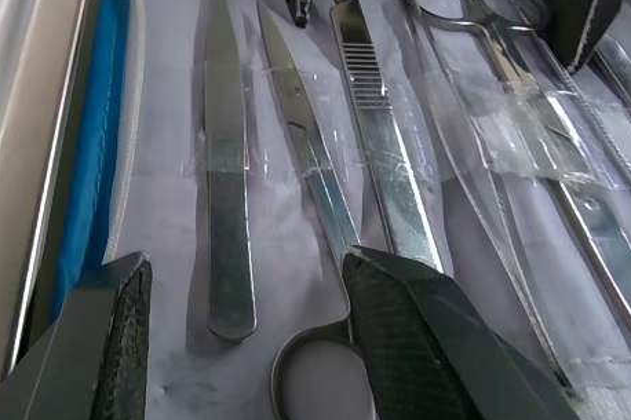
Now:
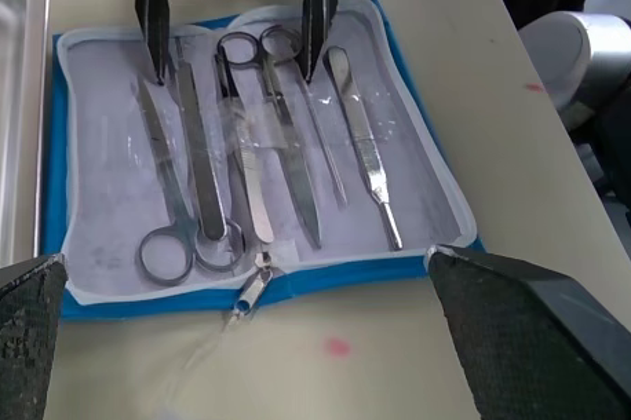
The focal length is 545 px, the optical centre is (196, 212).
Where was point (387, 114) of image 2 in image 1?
out of view
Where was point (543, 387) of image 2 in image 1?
on the gripper
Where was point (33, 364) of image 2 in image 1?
on the gripper
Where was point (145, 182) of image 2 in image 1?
[275, 202]
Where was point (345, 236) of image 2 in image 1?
out of view
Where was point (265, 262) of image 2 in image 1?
out of view
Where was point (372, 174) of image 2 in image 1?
out of view
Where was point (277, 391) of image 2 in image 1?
out of view
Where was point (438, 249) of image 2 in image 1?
on the gripper
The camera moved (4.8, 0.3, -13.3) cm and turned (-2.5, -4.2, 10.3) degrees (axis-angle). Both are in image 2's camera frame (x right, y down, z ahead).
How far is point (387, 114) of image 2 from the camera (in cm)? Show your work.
Match in image 1: out of view, so can't triangulate
Depth by eye ≈ 26.2 cm
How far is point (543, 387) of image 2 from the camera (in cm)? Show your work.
Match in image 1: it moves with the camera, so can't triangulate
Depth by eye ≈ 6.9 cm
